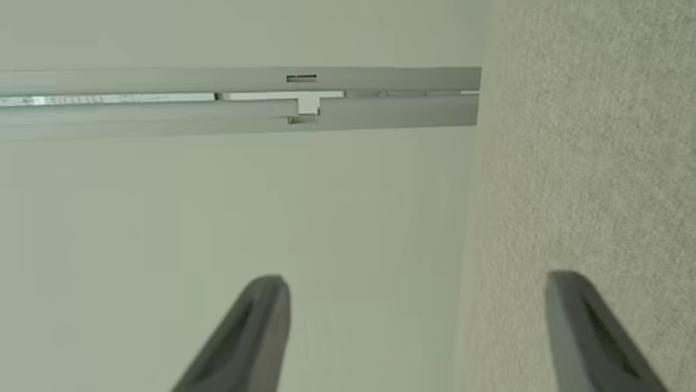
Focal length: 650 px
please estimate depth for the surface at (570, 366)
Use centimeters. ~8.8 cm
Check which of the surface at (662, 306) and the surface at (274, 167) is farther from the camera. the surface at (274, 167)
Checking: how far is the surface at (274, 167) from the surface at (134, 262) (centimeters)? ~22.9 cm
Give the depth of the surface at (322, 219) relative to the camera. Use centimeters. ~86.3 cm
